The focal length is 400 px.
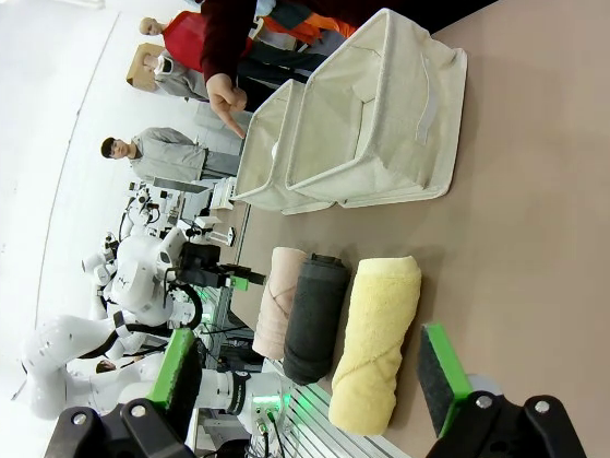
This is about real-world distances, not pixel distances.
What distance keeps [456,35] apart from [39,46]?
4911mm

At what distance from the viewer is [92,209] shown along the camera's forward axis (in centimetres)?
390.0

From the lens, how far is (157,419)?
8.7 cm

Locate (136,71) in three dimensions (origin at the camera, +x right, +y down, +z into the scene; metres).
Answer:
(-1.915, -1.782, 4.000)

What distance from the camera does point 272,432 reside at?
1013 mm

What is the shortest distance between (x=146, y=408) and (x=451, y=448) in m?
0.08

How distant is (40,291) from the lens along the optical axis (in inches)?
143.06

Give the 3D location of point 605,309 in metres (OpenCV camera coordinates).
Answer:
(0.247, 0.066, 0.256)

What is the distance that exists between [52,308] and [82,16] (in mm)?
3412

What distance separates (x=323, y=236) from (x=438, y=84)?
39.5 centimetres

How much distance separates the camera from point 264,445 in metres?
1.01

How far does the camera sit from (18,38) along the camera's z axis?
3456mm

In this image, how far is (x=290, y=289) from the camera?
734mm

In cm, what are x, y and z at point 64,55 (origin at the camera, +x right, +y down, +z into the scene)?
(-280.8, -202.0, 373.1)

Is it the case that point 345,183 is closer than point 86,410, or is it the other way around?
point 86,410

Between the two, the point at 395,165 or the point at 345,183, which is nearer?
the point at 395,165

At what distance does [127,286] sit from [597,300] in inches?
31.16

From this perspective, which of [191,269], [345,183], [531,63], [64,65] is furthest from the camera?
[64,65]

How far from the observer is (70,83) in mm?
3781

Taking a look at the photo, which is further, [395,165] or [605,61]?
[395,165]

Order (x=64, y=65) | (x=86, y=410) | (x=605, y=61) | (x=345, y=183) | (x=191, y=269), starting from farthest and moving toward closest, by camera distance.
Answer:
(x=64, y=65), (x=191, y=269), (x=345, y=183), (x=605, y=61), (x=86, y=410)

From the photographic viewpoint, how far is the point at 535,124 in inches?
14.42

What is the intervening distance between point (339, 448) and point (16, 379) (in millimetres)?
4274
